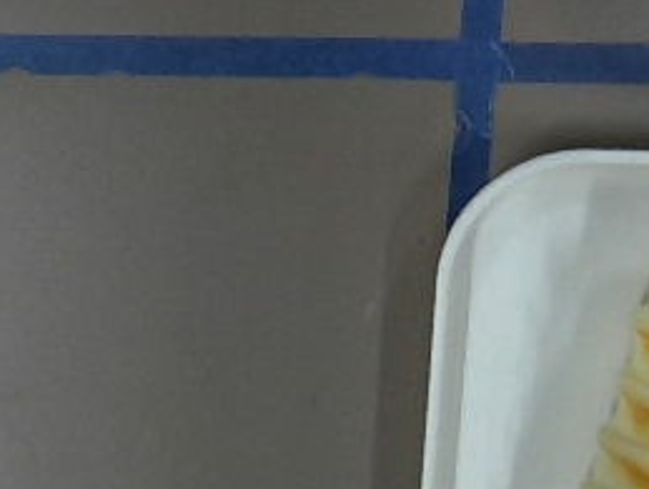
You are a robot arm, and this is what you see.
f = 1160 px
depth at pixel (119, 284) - 304 mm
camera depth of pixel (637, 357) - 296 mm
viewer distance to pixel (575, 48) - 299 mm
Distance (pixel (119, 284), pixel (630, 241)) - 134 mm
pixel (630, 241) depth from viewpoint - 309 mm
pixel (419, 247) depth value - 308 mm
